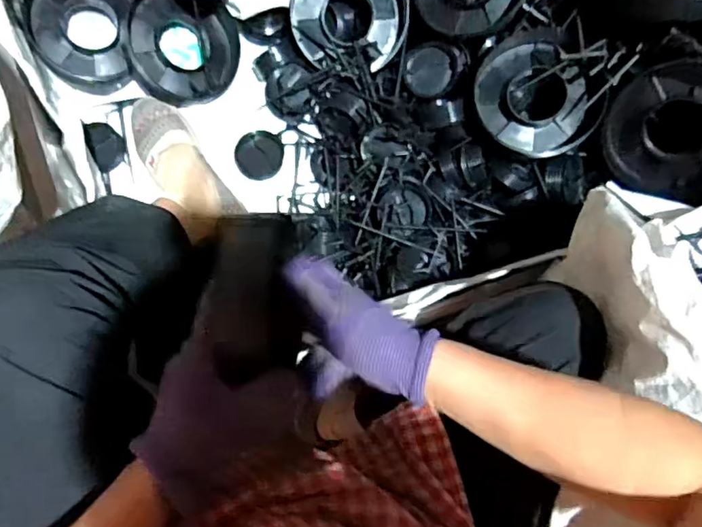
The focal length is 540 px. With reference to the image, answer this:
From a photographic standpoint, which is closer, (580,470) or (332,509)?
(580,470)

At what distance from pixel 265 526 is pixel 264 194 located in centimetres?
47.7

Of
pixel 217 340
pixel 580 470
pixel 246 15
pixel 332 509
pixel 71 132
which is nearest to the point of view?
pixel 580 470

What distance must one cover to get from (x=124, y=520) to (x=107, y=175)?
0.567 m

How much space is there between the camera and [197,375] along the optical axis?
349mm

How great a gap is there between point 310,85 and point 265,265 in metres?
0.452

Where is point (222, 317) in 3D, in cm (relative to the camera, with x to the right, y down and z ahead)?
(-8.8, 3.7, 35.9)

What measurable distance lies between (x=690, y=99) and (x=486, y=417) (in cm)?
50.3

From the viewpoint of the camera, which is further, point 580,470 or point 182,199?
point 182,199

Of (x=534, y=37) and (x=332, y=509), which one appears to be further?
(x=534, y=37)

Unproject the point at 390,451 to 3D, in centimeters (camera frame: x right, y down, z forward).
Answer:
(3.4, 17.0, 48.2)

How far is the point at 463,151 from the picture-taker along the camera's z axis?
72.6 centimetres

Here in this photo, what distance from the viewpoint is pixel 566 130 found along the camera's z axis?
717 mm

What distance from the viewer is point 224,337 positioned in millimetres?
359

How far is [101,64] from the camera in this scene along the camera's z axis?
714mm

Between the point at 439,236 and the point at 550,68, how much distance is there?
0.240 metres

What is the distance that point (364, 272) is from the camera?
706mm

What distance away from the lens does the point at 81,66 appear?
2.319ft

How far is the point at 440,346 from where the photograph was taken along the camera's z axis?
379mm

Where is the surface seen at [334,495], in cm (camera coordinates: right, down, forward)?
(-1.4, 17.9, 40.7)

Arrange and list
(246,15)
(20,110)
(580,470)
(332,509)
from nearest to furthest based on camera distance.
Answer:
(580,470), (332,509), (20,110), (246,15)

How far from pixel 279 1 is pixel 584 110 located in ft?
1.373

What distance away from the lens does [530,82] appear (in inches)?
28.08
